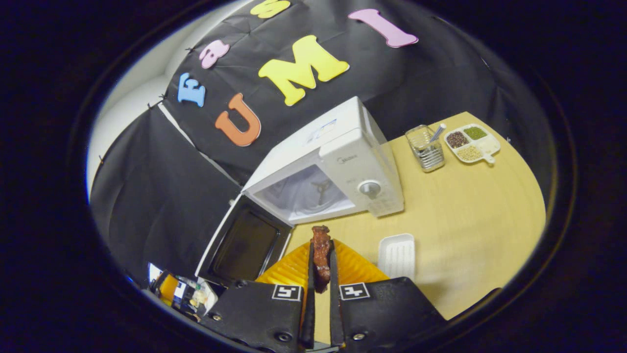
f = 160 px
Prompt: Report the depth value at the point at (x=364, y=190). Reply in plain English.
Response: The distance between the lens and the point at (x=364, y=190) is 293 mm.

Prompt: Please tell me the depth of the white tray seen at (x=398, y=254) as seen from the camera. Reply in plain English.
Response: The z-distance from the camera to the white tray seen at (x=398, y=254) is 253 mm.

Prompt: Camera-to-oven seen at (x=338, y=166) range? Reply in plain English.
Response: The picture puts the oven seen at (x=338, y=166) at a depth of 271 mm.

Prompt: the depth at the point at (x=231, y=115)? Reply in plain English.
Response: The estimated depth of the point at (x=231, y=115) from the camera is 761 mm.

